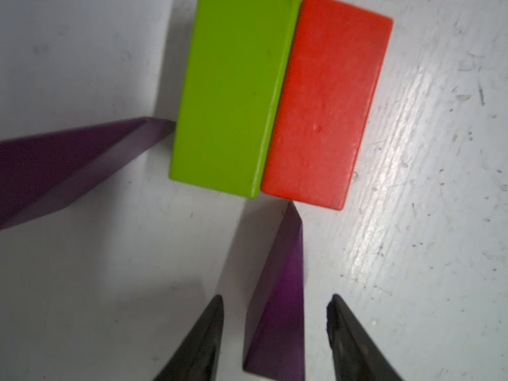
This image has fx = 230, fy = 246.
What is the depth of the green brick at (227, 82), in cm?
6.9
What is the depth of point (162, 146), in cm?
9.9
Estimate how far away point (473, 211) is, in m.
0.111
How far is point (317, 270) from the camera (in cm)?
11.1
